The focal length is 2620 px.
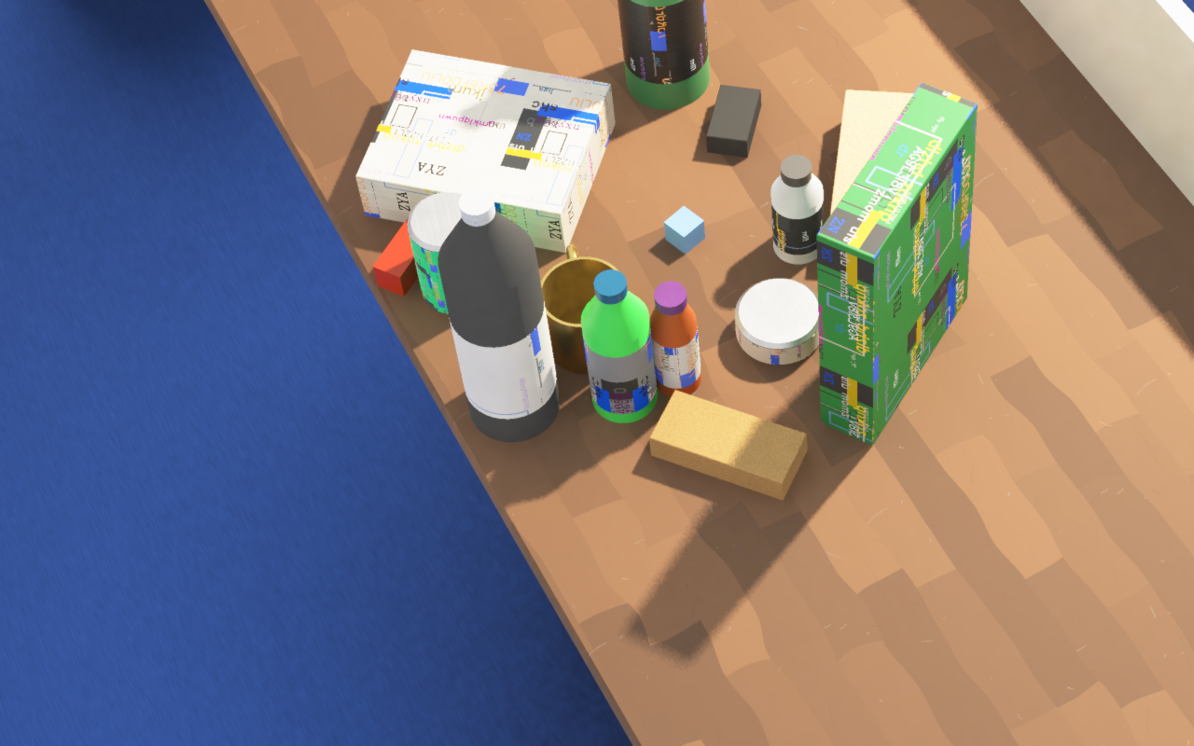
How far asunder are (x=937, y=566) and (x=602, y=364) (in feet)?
1.178

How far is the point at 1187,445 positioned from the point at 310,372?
160.7 centimetres

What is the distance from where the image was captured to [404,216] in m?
2.655

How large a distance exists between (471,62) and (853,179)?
419mm

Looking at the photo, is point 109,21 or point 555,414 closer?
point 555,414

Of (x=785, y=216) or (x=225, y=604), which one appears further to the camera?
(x=225, y=604)

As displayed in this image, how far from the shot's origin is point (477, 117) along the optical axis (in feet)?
8.707

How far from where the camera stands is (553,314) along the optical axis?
2.560 metres

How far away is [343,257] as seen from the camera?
12.590ft

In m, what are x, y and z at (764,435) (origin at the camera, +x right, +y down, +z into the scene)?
(0.156, 0.058, 2.441)

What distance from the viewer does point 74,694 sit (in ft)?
11.318

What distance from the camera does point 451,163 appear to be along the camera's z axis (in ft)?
8.599

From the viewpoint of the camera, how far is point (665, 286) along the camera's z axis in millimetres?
2419

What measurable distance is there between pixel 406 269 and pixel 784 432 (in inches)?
16.69

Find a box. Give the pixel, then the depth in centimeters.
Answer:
[895, 262], 228.9 centimeters

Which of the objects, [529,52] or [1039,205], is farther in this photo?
[529,52]

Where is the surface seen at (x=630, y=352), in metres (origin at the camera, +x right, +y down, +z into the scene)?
(0.031, -0.018, 2.410)

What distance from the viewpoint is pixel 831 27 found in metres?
2.770
